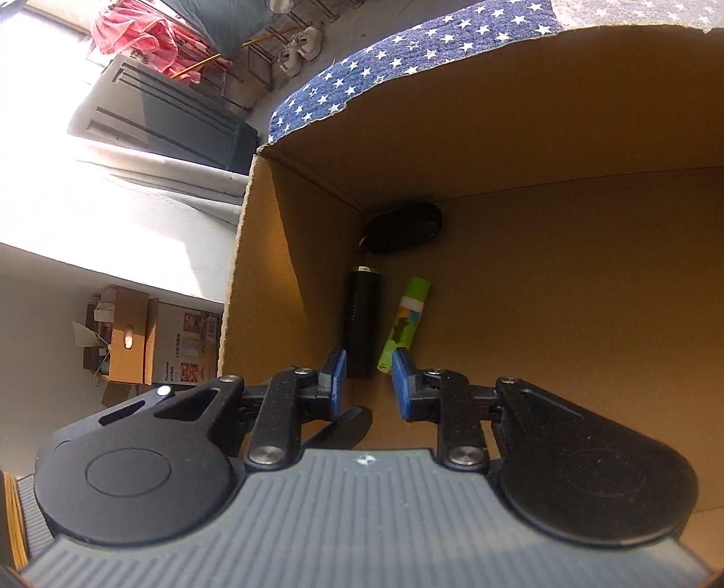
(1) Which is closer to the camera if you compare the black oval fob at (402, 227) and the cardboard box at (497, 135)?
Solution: the cardboard box
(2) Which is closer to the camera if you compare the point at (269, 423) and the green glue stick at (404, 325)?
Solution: the point at (269, 423)
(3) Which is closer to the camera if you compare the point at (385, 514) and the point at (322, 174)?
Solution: the point at (385, 514)
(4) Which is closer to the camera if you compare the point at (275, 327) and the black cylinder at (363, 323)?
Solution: the point at (275, 327)
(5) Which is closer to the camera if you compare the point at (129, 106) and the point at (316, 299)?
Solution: the point at (316, 299)
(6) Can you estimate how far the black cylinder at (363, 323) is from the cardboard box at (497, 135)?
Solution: ~15.3 centimeters
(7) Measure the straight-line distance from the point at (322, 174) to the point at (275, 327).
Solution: ~10.8 centimeters
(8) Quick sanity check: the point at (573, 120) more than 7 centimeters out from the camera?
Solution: yes
